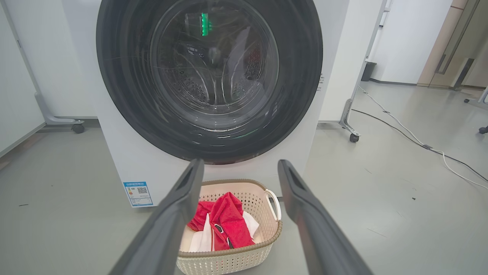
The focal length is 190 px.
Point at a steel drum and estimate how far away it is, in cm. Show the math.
Pixel: (198, 84)
Edge pixels: (156, 71), (276, 52)
Size in the image = √((276 - 156)² + (71 - 52)²) = 121 px
True size ≈ 28.3 cm
Distance from the camera = focal length × true size / size in the image = 190 × 28.3 / 121 = 44.4 cm
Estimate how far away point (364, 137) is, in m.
1.239
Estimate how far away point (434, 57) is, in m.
2.728
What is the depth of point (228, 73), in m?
0.462
